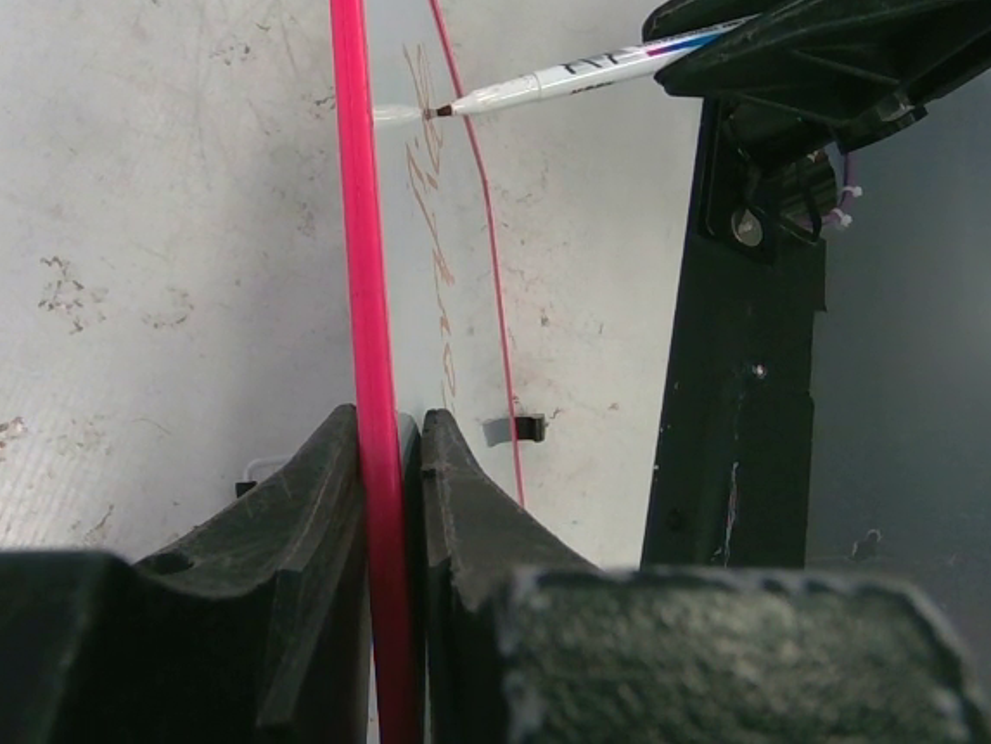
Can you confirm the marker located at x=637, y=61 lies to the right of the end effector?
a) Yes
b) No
a
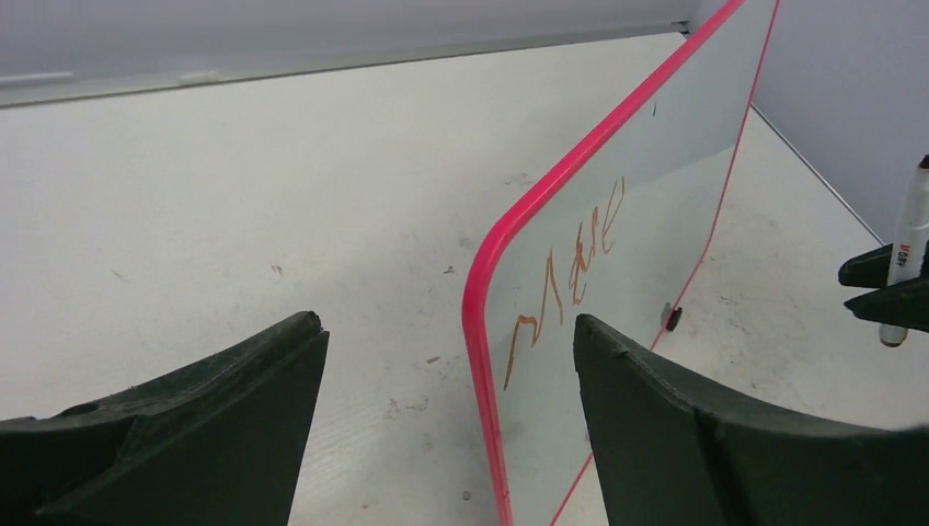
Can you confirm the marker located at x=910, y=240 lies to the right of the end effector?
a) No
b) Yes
b
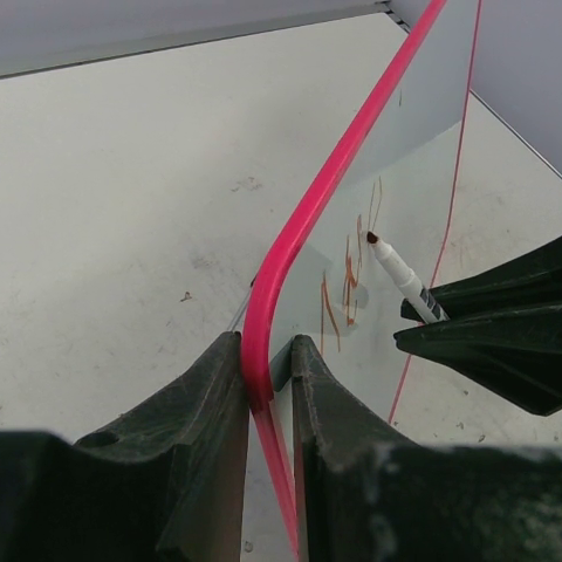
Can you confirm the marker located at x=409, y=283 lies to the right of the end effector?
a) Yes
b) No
a
